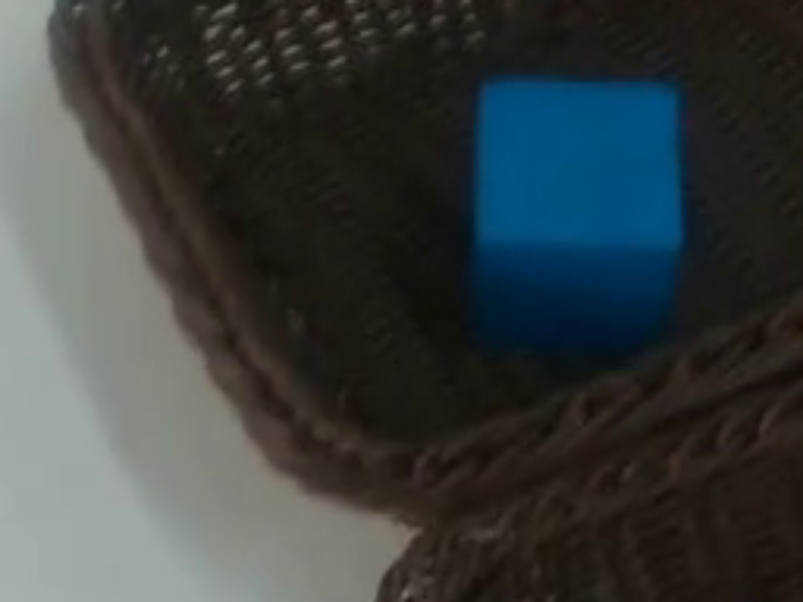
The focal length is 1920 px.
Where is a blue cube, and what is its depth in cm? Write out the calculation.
Location: (581, 155)
Endpoints: (573, 356), (582, 83)
Apparent size = √((582 - 573)² + (356 - 83)²) = 273 px
True size ≈ 7.0 cm
Distance from the camera = focal length × true size / apparent size = 1920 × 7.0 / 273 = 49.2 cm
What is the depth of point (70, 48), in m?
0.495
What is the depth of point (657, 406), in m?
0.433
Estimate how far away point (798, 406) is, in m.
0.442
